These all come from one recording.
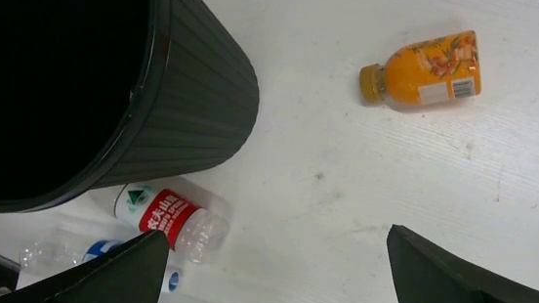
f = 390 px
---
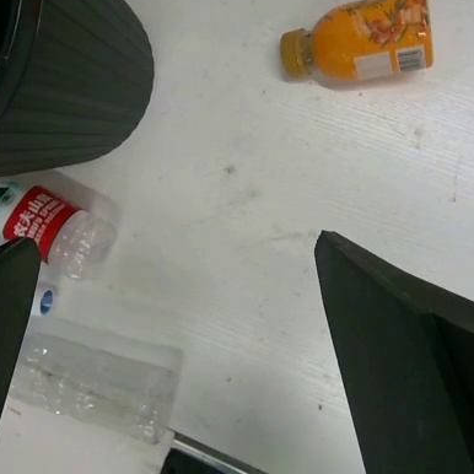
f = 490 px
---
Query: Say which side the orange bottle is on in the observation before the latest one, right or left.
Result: right
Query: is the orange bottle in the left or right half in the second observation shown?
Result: right
